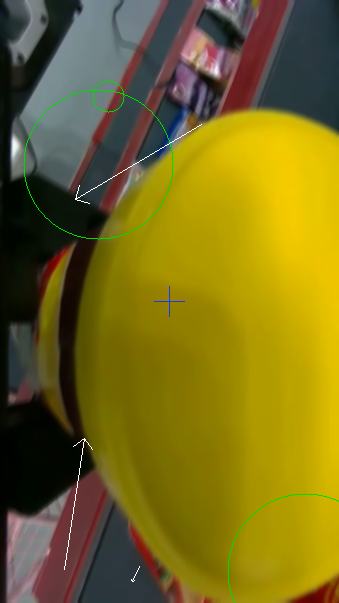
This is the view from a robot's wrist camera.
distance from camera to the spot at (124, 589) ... 26.7 cm
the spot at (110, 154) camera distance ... 111.3 cm
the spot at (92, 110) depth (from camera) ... 116.2 cm
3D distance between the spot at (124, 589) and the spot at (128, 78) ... 141.5 cm
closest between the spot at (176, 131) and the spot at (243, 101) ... the spot at (243, 101)
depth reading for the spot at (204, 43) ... 82.2 cm
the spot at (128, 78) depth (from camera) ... 117.1 cm
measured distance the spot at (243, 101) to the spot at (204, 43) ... 64.6 cm
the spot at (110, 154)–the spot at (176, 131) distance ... 43.8 cm
